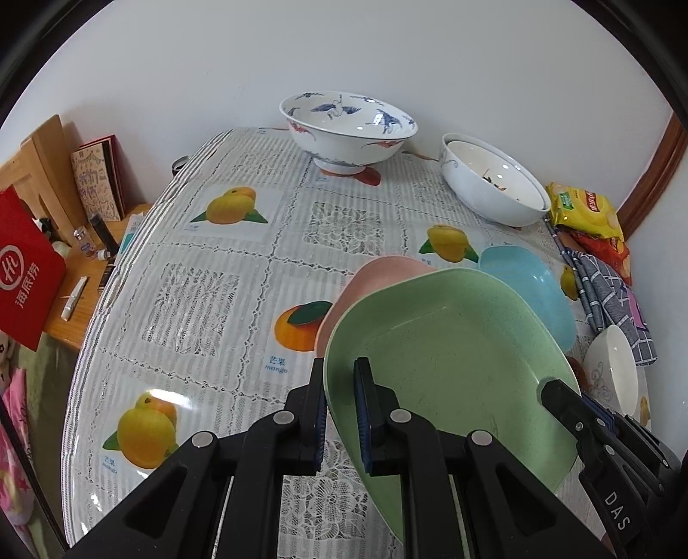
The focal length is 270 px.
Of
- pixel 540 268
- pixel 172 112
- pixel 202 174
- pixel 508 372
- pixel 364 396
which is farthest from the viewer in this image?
pixel 172 112

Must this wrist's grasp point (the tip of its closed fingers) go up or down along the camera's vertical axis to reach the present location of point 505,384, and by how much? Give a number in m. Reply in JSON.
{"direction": "down", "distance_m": 0.019}

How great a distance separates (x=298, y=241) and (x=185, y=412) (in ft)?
0.598

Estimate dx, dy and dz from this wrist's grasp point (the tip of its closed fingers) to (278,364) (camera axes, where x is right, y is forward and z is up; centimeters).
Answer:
(-4.5, 5.8, -1.3)

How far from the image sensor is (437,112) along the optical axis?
0.344 m

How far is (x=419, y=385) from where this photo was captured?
0.136m

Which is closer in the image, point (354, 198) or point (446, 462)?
point (446, 462)

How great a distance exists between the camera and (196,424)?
0.154 m

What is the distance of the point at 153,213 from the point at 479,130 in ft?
1.714

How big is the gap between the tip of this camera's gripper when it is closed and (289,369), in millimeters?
71

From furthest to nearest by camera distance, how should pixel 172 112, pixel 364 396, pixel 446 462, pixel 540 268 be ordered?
pixel 172 112 → pixel 540 268 → pixel 364 396 → pixel 446 462

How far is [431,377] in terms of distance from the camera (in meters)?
0.139

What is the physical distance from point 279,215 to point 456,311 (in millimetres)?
199

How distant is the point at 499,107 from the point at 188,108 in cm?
56.0

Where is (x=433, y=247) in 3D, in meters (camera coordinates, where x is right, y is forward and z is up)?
(0.100, 0.269, 0.057)

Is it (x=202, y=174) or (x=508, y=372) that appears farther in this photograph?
(x=202, y=174)

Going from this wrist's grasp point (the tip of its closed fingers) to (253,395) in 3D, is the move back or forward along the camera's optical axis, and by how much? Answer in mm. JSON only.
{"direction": "forward", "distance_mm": 43}

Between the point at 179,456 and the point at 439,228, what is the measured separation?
313mm

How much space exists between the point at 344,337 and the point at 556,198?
0.508 meters

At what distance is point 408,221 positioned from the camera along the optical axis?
0.958ft

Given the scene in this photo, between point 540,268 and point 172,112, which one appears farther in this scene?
point 172,112

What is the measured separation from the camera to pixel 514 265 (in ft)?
0.895

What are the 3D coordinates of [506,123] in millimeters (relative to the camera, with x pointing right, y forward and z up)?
(301, 327, 319)

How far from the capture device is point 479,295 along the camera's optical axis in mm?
162

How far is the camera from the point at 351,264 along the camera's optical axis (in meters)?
0.244

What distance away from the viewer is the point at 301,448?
6.9 cm

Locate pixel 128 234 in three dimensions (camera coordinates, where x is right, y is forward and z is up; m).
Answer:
(-0.402, 0.374, 0.123)
